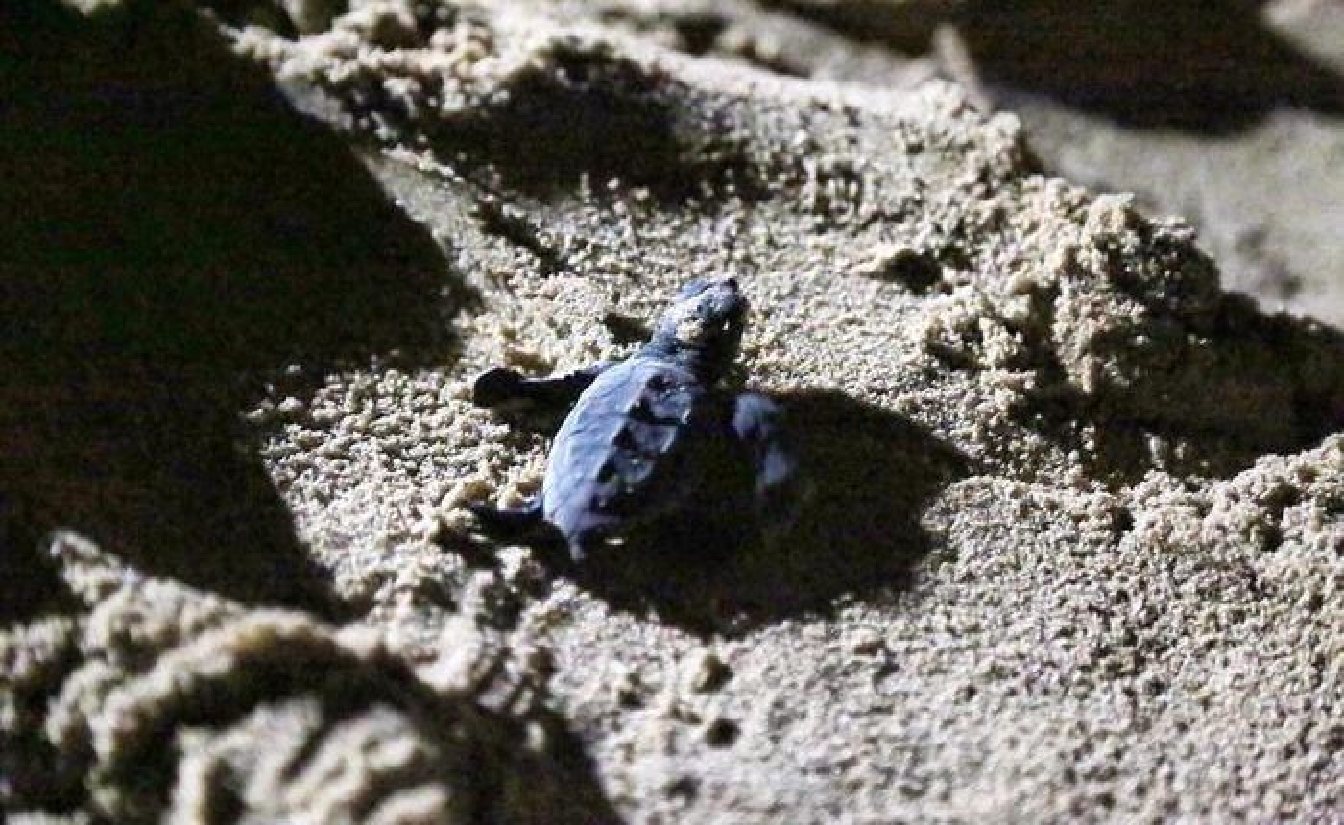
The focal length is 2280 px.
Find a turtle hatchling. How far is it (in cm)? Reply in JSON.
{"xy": [655, 440], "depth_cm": 39.4}
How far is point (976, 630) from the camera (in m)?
0.392
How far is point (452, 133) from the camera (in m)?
0.474
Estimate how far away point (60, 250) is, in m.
0.427
